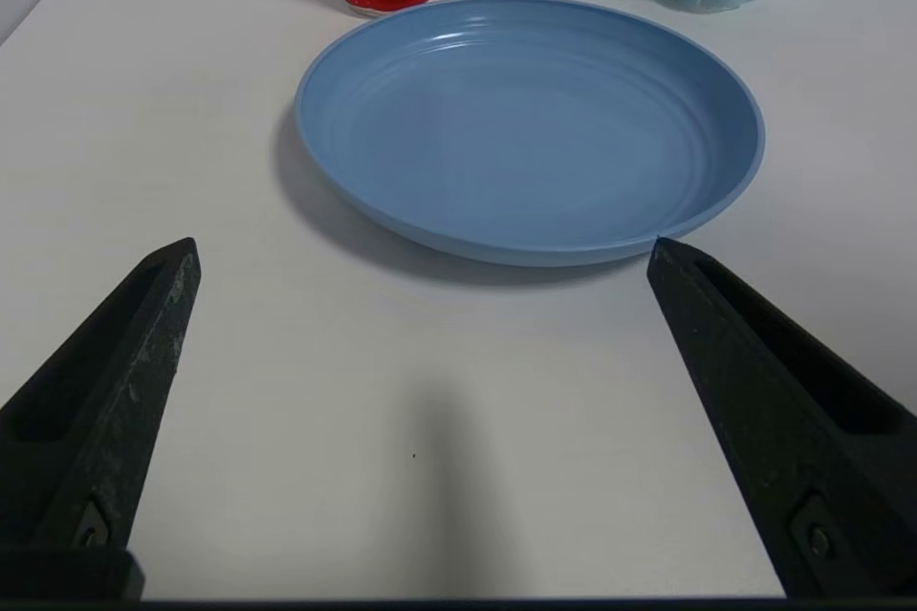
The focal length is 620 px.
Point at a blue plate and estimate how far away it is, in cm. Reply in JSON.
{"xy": [533, 131], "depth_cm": 29.0}
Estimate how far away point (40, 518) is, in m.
0.064
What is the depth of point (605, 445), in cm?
18.5
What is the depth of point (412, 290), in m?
0.232
